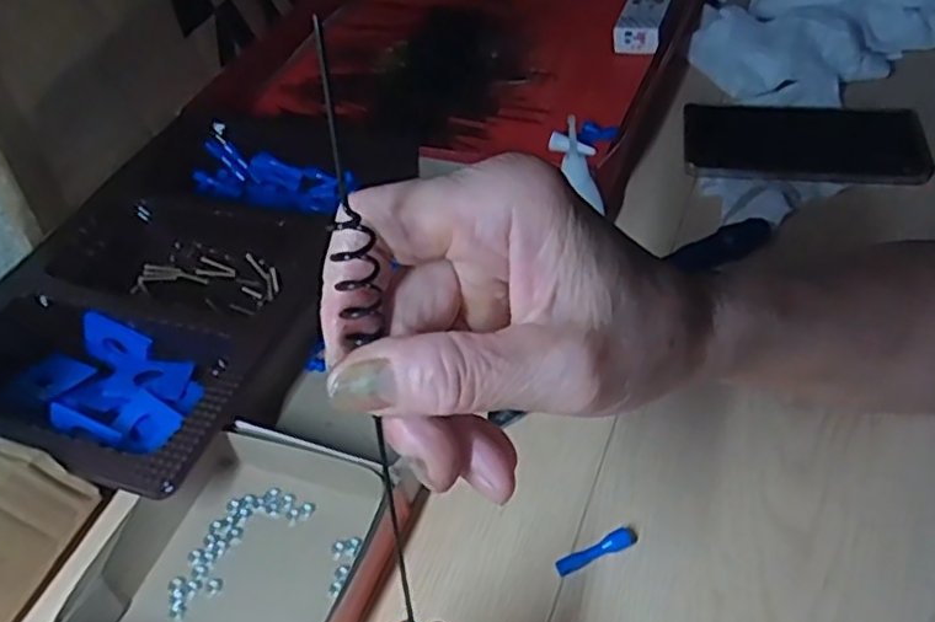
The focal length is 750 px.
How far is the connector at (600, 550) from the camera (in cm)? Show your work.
Edge pixels: (556, 571), (636, 531)
True size ≈ 4.3 cm
Size in the image = √((636 − 556)² + (571 − 531)²) = 89 px
Distance from the camera = focal length × true size ÷ size in the image = 750 × 4.3 ÷ 89 = 36.2 cm
